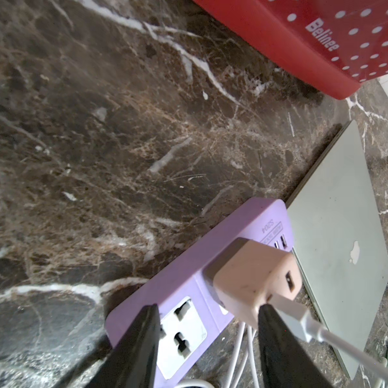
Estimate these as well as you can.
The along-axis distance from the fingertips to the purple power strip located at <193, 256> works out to 0.057 m.
